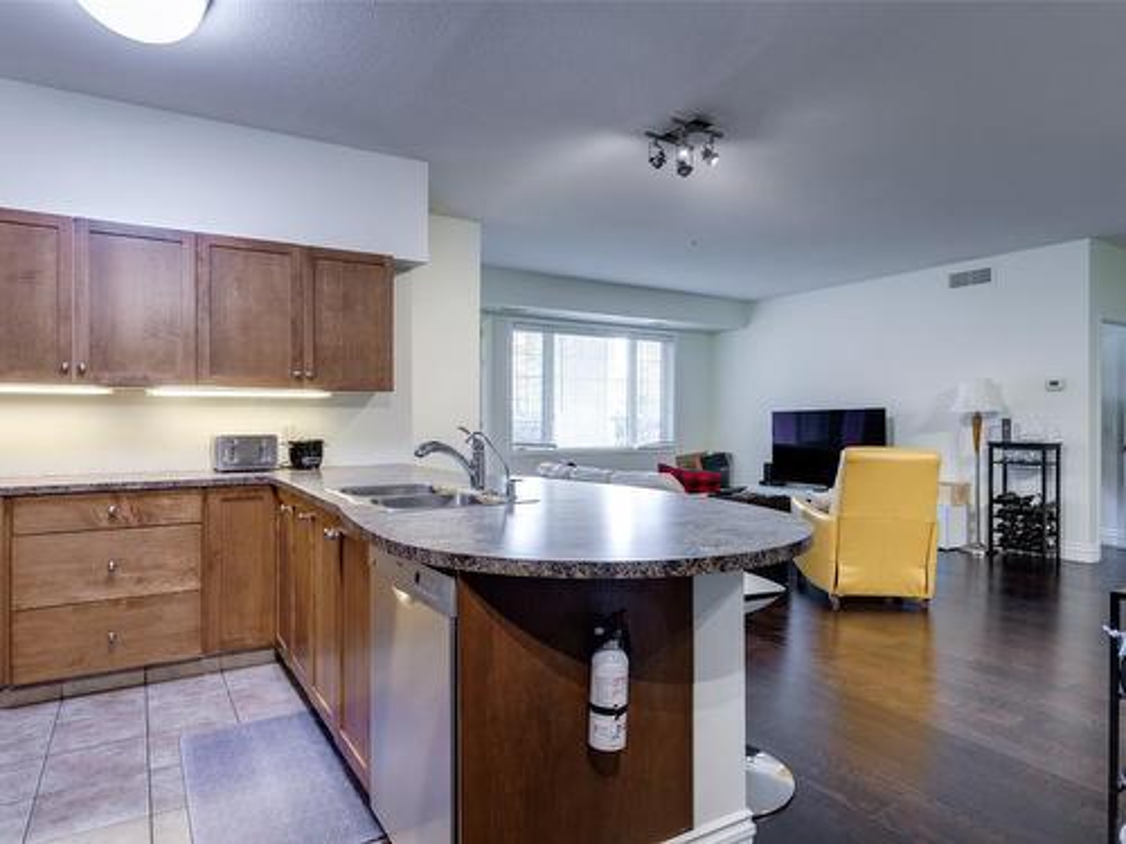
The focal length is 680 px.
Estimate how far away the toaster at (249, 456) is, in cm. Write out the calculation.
Edge pixels: (211, 453), (279, 453)
Real size ≈ 34.4 cm
Apparent size = 279 − 211 = 68 px
Depth = focal length × real size / apparent size = 680 × 34.4 / 68 = 344.0 cm
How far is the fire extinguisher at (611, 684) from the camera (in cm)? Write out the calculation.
Edge pixels: (612, 614), (605, 754)
Real size ≈ 31.1 cm
Apparent size = √((612 − 605)² + (754 − 614)²) = 140 px
Depth = focal length × real size / apparent size = 680 × 31.1 / 140 = 151.1 cm
